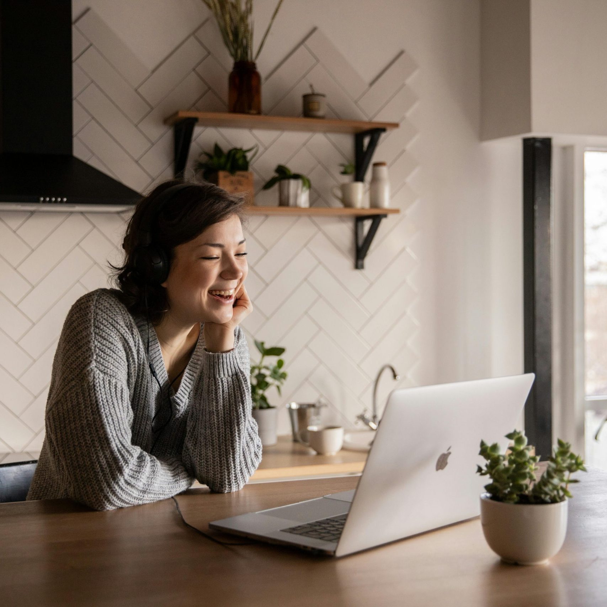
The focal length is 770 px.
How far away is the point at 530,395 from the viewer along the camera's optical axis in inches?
121

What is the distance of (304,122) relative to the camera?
9.16ft

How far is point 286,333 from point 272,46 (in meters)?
1.10

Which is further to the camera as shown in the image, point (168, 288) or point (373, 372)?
point (373, 372)

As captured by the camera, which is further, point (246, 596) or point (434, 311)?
point (434, 311)

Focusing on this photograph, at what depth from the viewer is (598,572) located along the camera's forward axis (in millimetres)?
955

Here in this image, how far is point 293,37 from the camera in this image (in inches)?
117

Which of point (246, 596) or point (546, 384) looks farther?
point (546, 384)

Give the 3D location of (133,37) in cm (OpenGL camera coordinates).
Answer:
(-61, 96, -276)

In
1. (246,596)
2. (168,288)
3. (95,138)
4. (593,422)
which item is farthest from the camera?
(593,422)

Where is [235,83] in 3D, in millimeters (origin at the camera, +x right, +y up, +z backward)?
(-242, 780, -2723)

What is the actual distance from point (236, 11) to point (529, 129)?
118 centimetres

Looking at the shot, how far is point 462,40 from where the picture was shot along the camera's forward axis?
3.22 metres

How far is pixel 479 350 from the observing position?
3.26 meters

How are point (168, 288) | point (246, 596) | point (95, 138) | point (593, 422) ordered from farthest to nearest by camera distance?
point (593, 422)
point (95, 138)
point (168, 288)
point (246, 596)

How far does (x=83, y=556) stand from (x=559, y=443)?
2.09 feet

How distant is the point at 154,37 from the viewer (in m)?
2.79

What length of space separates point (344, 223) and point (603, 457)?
151cm

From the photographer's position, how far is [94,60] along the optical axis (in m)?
2.71

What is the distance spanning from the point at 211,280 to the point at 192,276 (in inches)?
1.6

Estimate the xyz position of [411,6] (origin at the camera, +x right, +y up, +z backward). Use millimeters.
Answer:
(444, 1216, -3146)

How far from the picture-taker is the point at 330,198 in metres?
3.01

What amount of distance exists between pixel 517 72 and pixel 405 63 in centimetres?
45
